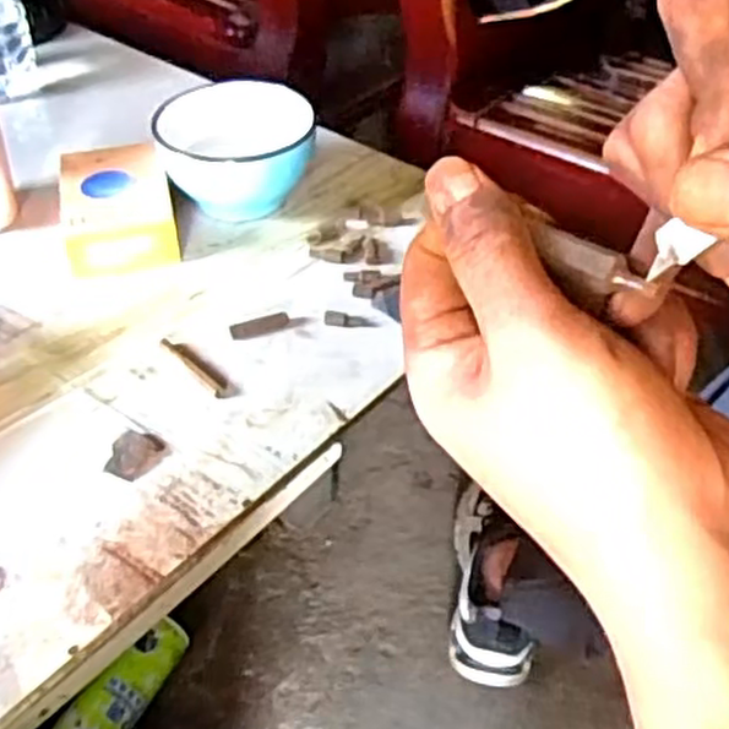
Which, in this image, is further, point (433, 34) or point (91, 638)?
point (433, 34)

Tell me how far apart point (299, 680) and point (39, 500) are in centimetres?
48.4

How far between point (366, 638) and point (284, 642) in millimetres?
91

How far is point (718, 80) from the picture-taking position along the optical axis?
19.3 cm

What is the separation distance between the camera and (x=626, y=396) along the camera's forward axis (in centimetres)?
19.4

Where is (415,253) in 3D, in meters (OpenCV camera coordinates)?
(0.015, -0.033, 0.259)

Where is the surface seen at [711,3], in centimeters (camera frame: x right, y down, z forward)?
(7.3, -7.6, 18.9)

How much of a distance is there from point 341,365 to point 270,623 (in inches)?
17.94

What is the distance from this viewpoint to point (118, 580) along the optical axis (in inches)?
19.94

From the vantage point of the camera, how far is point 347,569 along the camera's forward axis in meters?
1.043

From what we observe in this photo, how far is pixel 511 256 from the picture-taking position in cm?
21.7

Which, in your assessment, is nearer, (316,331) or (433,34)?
(316,331)

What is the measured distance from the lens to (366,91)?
5.084 feet

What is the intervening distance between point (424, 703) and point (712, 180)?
2.742 feet

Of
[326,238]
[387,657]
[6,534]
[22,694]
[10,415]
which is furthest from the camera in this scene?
[387,657]

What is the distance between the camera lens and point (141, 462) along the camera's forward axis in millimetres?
564

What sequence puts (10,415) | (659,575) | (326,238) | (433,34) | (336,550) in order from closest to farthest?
(659,575)
(10,415)
(326,238)
(336,550)
(433,34)

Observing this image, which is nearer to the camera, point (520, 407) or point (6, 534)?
point (520, 407)

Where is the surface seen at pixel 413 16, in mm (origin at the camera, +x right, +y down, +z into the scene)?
(66, -470, 1203)

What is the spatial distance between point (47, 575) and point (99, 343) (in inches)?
7.69

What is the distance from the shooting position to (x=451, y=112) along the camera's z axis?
125.2 centimetres

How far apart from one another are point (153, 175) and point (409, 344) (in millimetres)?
556

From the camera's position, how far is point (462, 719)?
91.8cm
